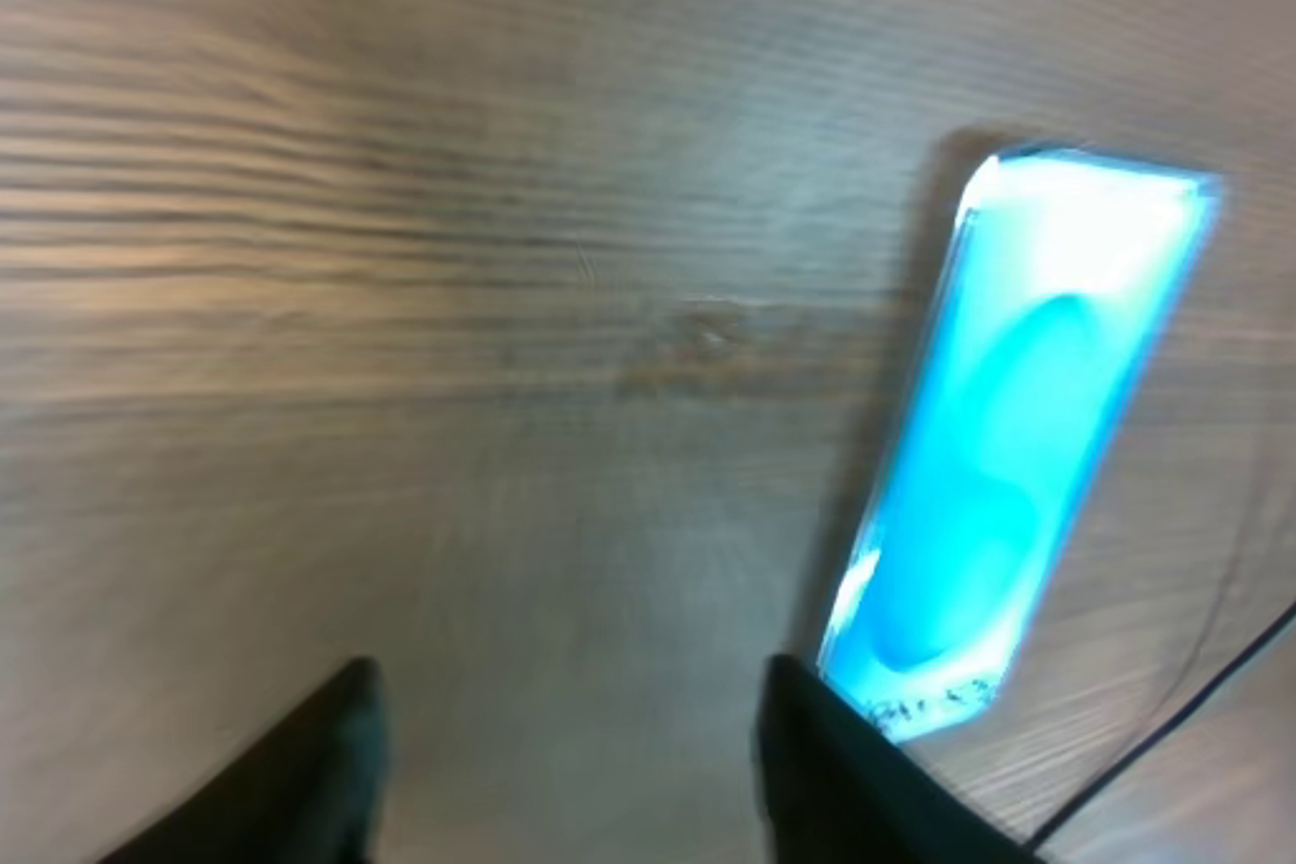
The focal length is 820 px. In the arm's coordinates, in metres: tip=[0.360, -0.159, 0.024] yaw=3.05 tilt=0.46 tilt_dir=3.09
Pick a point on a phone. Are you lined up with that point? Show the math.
Phone: pixel (1085, 223)
Where the gripper would land: (460, 535)
Offset right in the picture ≈ 0.120 m
Offset up in the picture ≈ 0.040 m
Picture right, in the arm's axes = (cos(yaw), sin(yaw)) = (cos(3.05), sin(3.05)) = (-0.996, 0.091)
Picture up, in the arm's axes = (-sin(yaw), cos(yaw)) = (-0.091, -0.996)
Move = offset right × picture right + offset up × picture up = 0.120 × (-0.996, 0.091) + 0.040 × (-0.091, -0.996) = (-0.123, -0.029) m
Goal = tip + move = (0.360, -0.159) + (-0.123, -0.029) = (0.237, -0.188) m
Distance to move = √((-0.123)² + (-0.029)²) = 0.126 m
Lined up (within 0.02 m)? 0.126 ≥ 0.02, so no
